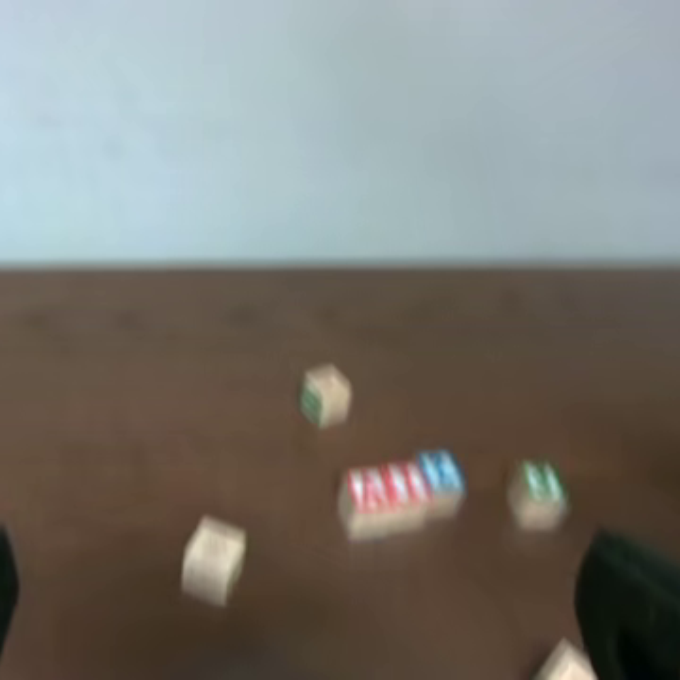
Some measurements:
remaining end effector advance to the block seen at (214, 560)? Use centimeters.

20.5 cm in the pointing direction.

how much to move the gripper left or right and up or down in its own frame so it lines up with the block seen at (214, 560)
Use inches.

The in-plane displacement from the gripper axis to the block seen at (214, 560) amounts to 1.8 in to the left and 8.3 in down.

